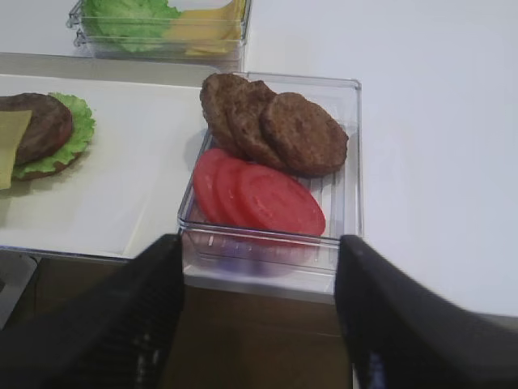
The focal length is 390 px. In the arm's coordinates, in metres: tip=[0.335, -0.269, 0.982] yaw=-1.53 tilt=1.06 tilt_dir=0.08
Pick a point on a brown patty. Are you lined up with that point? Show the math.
Brown patty: pixel (306, 137)
Where the gripper would land if lowered vertically: below the picture
Error right in the picture ≈ 0.032 m
Error up in the picture ≈ 0.207 m
Picture right, in the arm's axes = (cos(yaw), sin(yaw)) = (cos(-1.53), sin(-1.53)) = (0.041, -0.999)
Picture up, in the arm's axes = (-sin(yaw), cos(yaw)) = (0.999, 0.041)
Move = error right × picture right + error up × picture up = 0.032 × (0.041, -0.999) + 0.207 × (0.999, 0.041) = (0.208, -0.023) m
New position = tip + move = (0.335, -0.269) + (0.208, -0.023) = (0.543, -0.292) m
Distance to move = √(0.208² + (-0.023)²) = 0.209 m
Lined up (within 0.02 m)? 0.209 ≥ 0.02, so no
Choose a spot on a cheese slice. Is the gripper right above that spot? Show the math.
Cheese slice: pixel (13, 121)
Where the gripper would land if lowered vertically: below the picture
Error right in the picture ≈ -0.228 m
Error up in the picture ≈ 0.217 m
Picture right, in the arm's axes = (cos(yaw), sin(yaw)) = (cos(-1.53), sin(-1.53)) = (0.041, -0.999)
Picture up, in the arm's axes = (-sin(yaw), cos(yaw)) = (0.999, 0.041)
Move = error right × picture right + error up × picture up = -0.228 × (0.041, -0.999) + 0.217 × (0.999, 0.041) = (0.207, 0.237) m
New position = tip + move = (0.335, -0.269) + (0.207, 0.237) = (0.542, -0.032) m
Distance to move = √(0.207² + 0.237²) = 0.315 m
Lined up (within 0.02 m)? 0.315 ≥ 0.02, so no
